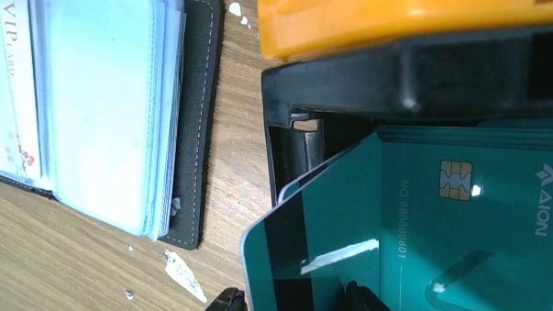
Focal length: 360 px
> Is the card holder at pixel (203,5) beyond a 0.059 meters straight-line reach from the fingertips of the gripper? Return JSON.
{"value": true}
> To be centred horizontally in the shot, must the white VIP card at pixel (15,21) move to the right or to the left? Return JSON.
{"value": "right"}
> If the gripper travels 0.2 meters the way it's pointing, do its fingertips stop short of the point level with the white VIP card at pixel (15,21)? Return JSON.
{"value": false}
